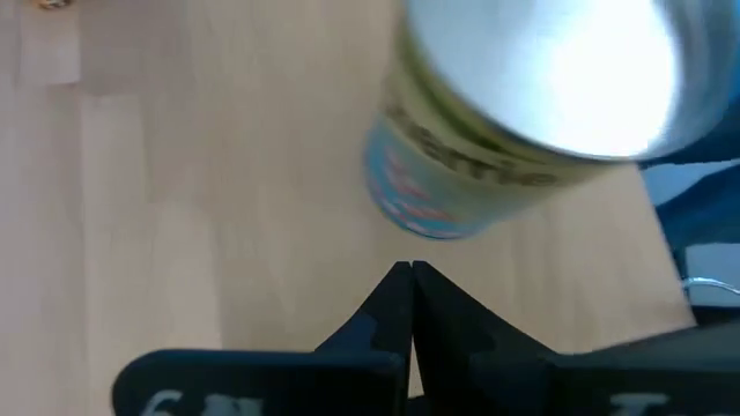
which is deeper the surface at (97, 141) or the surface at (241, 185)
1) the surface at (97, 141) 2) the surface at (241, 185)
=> 1
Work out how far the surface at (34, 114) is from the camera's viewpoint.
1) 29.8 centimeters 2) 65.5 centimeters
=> 1
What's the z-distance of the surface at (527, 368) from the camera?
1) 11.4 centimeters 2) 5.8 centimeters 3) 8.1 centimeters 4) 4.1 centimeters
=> 4
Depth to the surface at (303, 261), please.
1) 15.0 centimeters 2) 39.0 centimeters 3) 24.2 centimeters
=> 1
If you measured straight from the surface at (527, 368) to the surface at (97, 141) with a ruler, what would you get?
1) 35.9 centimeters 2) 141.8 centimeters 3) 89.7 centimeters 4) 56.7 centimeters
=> 1
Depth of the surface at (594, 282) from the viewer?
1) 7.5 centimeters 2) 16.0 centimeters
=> 2
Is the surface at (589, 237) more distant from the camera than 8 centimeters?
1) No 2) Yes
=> 2
